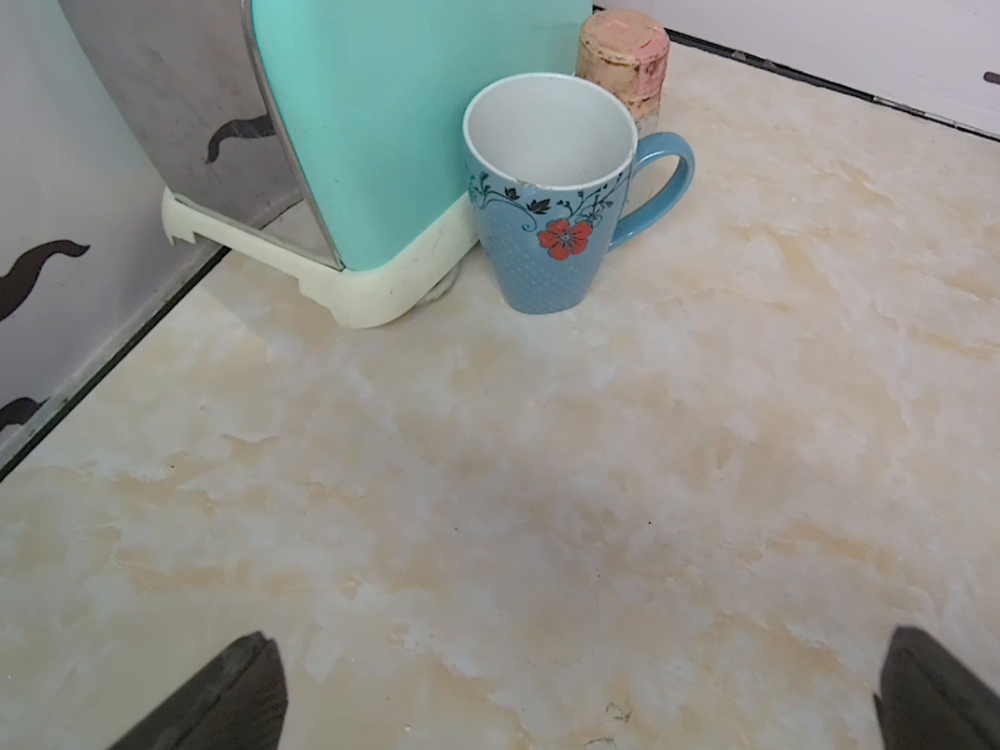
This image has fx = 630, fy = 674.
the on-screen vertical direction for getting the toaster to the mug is down
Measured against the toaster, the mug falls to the right in the image.
